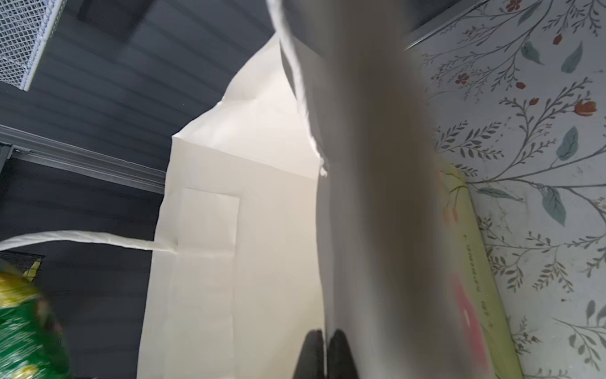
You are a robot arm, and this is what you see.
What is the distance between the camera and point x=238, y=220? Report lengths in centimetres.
22.9

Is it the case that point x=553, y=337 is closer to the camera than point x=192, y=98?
Yes

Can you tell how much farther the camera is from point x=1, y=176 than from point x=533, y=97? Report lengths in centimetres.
39.7

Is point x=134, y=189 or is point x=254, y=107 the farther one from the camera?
point x=134, y=189

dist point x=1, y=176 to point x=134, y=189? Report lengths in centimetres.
25.4

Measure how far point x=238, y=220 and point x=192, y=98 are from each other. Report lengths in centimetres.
44.9

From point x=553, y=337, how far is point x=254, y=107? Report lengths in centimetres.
30.0

